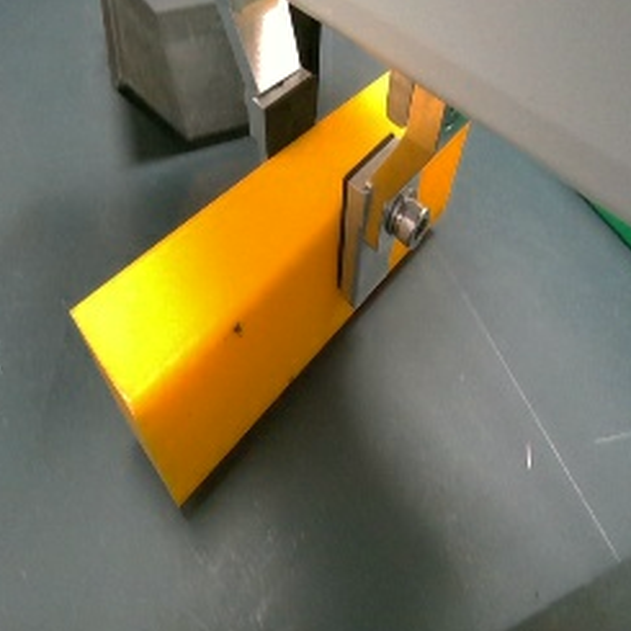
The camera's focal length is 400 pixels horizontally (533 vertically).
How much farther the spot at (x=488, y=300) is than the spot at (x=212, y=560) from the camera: 5.6 centimetres.
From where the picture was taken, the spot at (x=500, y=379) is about 16.3 centimetres away.
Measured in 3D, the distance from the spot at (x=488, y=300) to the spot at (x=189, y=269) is 13.1 centimetres.
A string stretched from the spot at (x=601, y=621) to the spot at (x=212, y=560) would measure 12.1 centimetres.
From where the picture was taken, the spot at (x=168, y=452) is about 11.9 centimetres away.
